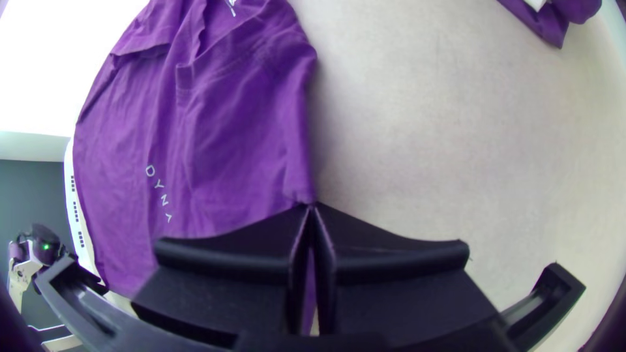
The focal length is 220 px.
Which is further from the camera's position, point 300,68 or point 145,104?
point 145,104

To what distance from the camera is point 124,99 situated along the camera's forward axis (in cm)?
21.9

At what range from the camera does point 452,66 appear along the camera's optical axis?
0.349ft

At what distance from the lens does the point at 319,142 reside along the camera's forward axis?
0.432ft

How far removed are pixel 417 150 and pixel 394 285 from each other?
9.1 cm

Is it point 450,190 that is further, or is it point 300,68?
point 300,68

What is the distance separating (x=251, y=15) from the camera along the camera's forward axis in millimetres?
142

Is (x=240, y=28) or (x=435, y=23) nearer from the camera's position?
(x=435, y=23)

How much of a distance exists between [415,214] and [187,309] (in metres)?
0.116

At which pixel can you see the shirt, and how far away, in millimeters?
(241, 144), 137 millimeters

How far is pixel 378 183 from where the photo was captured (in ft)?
0.392

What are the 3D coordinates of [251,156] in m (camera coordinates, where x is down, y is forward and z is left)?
(0.005, 0.136, 0.039)

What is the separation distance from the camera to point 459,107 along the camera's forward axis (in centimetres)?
10.5

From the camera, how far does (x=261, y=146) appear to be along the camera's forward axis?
0.444 feet

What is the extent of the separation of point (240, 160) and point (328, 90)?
0.070 meters

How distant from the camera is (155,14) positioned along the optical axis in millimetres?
176

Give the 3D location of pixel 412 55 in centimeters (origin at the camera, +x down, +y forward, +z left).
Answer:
(-5.5, 11.5, -5.8)

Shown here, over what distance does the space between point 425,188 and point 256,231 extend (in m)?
0.092
